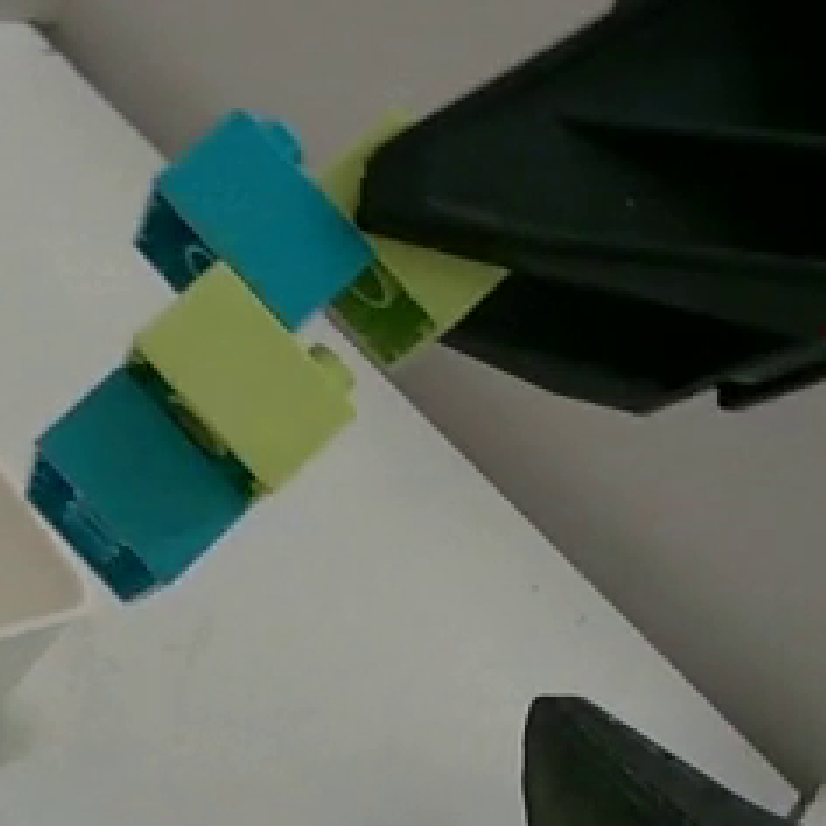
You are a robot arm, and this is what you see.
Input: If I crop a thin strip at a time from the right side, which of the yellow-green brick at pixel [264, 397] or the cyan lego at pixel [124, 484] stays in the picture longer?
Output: the cyan lego
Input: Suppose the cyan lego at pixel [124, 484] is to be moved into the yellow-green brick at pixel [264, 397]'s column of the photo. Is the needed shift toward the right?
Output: yes
